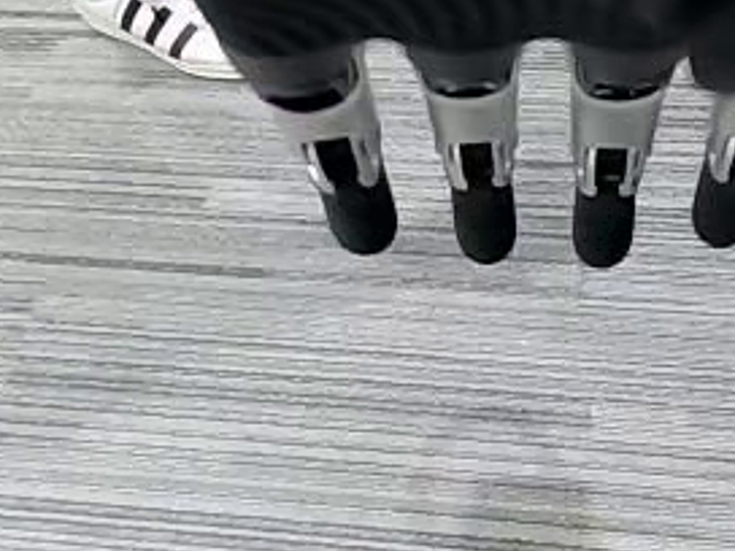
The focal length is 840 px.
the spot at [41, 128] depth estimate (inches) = 36.8
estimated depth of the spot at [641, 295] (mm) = 668
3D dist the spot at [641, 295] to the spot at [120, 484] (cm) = 42.8
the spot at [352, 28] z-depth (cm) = 9.2
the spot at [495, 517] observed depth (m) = 0.594
